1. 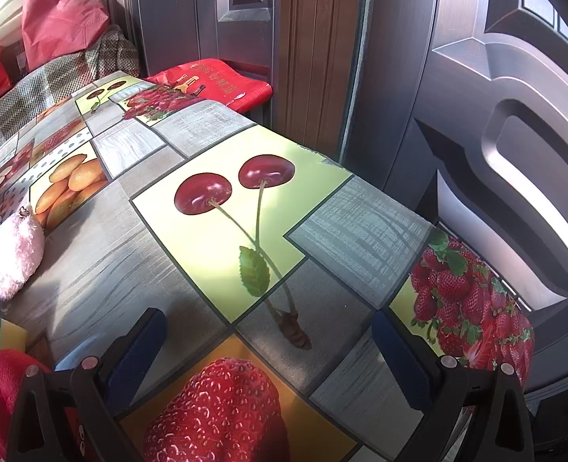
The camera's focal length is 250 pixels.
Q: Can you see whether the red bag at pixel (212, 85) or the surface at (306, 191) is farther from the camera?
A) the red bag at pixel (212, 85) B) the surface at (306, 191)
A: A
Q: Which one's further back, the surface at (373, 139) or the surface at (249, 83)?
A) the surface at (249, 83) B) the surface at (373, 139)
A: A
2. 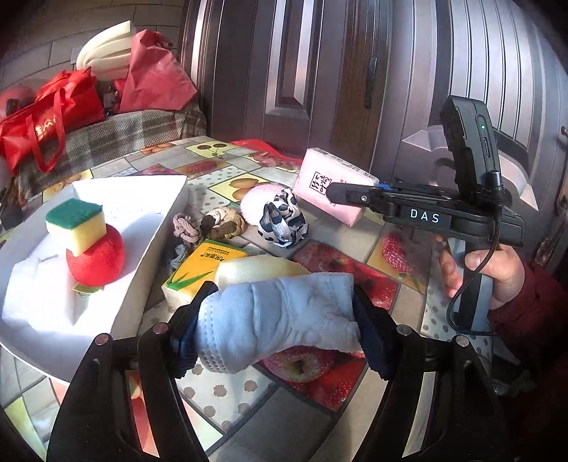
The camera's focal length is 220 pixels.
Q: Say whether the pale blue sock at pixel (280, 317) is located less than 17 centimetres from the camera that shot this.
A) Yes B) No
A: A
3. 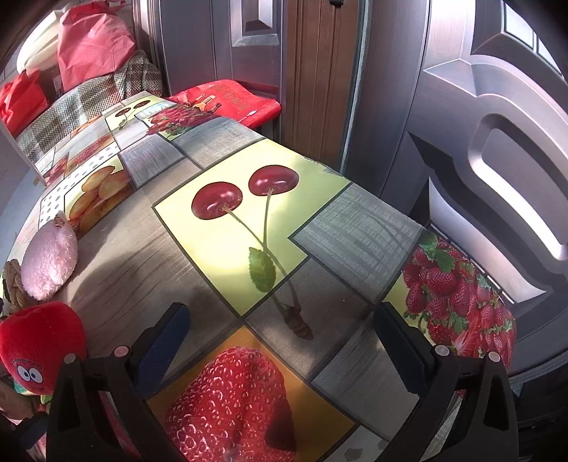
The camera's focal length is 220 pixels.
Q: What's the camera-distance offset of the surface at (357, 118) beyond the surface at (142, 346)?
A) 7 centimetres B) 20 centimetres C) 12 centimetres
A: B
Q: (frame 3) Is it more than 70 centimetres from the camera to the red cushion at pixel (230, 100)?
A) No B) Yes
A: A
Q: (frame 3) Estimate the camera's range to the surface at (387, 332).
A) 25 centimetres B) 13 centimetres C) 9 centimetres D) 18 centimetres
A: C
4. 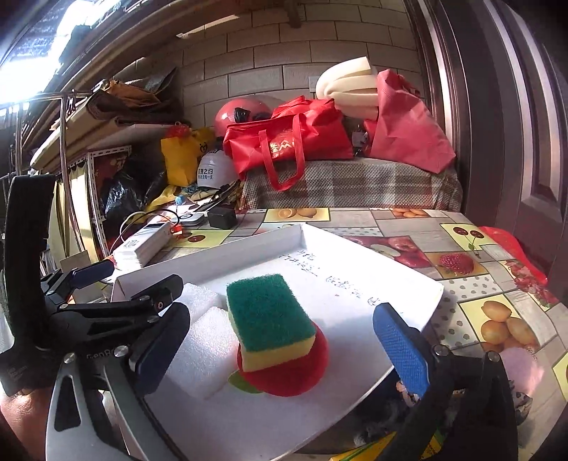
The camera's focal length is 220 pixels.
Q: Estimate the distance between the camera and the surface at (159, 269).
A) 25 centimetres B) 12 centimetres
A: A
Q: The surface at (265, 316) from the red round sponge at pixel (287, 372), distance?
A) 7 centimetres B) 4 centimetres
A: B
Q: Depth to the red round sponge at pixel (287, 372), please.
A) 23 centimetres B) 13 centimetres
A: B
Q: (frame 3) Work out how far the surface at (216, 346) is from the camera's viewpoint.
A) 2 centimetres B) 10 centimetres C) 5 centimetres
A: B
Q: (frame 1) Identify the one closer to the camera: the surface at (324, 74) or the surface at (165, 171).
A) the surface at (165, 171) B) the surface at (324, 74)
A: A
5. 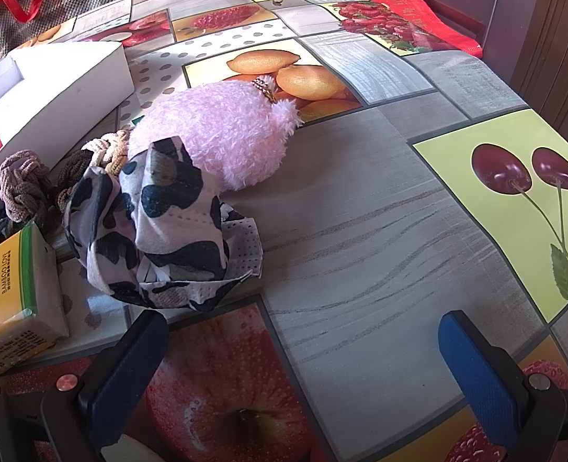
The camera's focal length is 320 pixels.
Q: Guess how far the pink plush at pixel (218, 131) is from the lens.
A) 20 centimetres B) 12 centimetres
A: B
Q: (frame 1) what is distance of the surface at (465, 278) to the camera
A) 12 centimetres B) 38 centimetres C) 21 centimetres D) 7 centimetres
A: A
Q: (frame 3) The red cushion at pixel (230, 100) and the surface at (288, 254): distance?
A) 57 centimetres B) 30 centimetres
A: A
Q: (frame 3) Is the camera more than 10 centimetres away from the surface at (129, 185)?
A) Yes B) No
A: A
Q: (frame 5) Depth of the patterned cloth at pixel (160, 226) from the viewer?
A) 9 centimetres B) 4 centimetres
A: A
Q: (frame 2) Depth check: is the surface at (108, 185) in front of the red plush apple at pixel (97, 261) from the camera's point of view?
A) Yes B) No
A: B
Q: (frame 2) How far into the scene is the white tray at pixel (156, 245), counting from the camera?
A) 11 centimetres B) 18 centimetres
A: B
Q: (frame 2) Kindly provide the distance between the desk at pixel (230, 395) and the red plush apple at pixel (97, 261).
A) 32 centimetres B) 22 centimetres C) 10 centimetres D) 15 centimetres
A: D
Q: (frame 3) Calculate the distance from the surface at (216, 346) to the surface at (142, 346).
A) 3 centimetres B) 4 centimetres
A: B
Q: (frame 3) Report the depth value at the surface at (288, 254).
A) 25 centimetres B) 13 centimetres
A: B
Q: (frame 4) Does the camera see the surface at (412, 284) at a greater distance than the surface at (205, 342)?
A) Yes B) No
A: A
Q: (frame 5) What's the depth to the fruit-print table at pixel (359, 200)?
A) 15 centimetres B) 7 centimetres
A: A
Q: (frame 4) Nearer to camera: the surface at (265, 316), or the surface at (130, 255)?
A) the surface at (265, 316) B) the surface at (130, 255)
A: A
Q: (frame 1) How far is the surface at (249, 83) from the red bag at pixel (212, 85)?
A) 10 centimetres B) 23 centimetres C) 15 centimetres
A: A
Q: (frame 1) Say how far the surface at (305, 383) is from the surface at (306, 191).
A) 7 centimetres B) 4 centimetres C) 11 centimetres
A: C
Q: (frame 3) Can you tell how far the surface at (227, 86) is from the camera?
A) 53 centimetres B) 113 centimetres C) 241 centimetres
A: A
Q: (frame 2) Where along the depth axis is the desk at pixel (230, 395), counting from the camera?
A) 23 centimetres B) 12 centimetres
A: B
